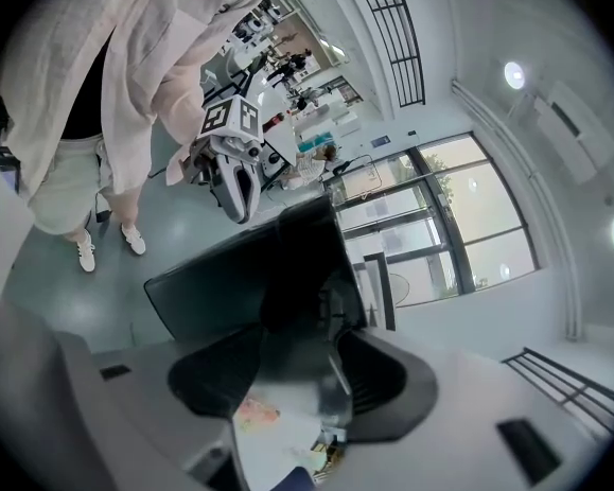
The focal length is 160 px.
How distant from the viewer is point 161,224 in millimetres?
992

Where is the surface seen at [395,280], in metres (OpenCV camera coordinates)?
(1.822, 0.721, 3.042)

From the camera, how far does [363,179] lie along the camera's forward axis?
3.698 m

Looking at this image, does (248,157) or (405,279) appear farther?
(405,279)

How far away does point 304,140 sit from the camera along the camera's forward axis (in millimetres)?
4068

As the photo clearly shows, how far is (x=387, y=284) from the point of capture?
0.383 metres

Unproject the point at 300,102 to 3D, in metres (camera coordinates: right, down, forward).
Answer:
(-0.170, -4.231, 3.812)

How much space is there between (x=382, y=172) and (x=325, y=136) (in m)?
1.701

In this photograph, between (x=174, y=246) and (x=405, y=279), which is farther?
(x=405, y=279)

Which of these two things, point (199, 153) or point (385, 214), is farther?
point (385, 214)

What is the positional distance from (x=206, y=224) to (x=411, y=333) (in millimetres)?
3563

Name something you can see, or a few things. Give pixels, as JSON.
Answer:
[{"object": "dark door", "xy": [259, 276]}]

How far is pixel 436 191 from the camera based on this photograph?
2.835 metres

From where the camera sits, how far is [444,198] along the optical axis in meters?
2.724

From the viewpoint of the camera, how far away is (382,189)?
344.9cm

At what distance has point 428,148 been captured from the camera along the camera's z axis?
2.966 m

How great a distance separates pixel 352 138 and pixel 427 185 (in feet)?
7.259

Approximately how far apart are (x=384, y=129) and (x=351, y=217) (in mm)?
2461
